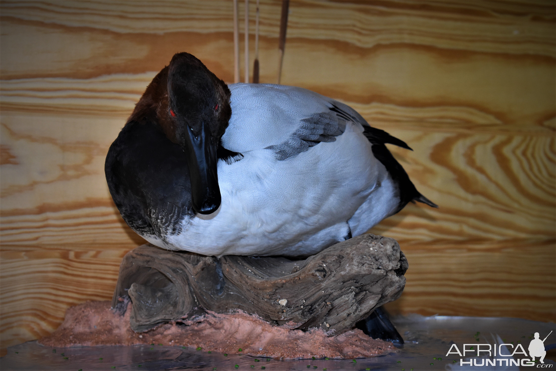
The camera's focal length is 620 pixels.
What is the depth value of pixel [493, 121]?
=> I'd say 101.9 cm.
How far is the driftwood log located at [263, 285] from the taxidermy canvasback duck located at [249, 166]?
=> About 14.2 cm, straight-line.
Please tell me the depth of the taxidermy canvasback duck as seen from the camera.
=> 65.9 cm from the camera.
Distance from camera to pixel [222, 26] minus distance to the driftwood log located at [263, 285]: what is it?
=> Roughly 23.5 cm farther from the camera.
